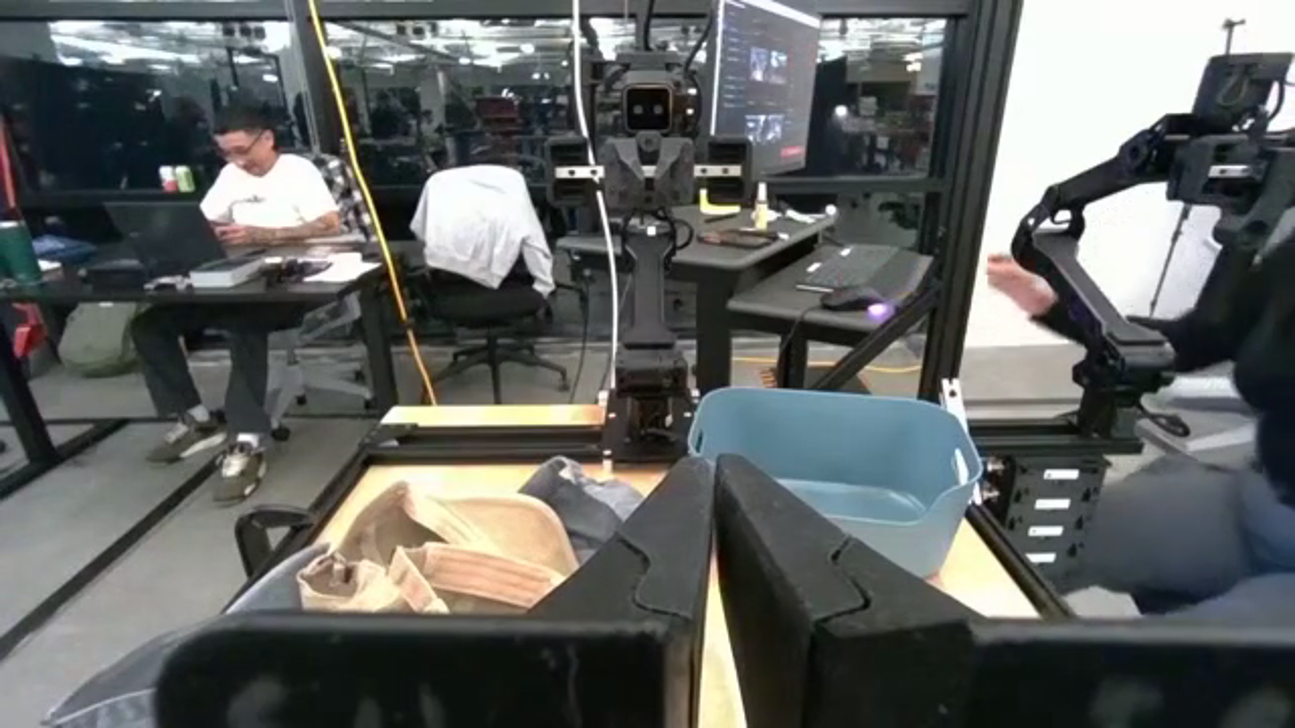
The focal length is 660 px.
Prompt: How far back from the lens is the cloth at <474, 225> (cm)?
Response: I'd estimate 294.7 cm.

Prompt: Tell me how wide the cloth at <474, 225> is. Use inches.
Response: Best guess: 22.4 in.

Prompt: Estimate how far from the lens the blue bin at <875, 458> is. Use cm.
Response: About 74.6 cm.

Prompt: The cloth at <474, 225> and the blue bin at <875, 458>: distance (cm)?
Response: Approximately 255.7 cm.

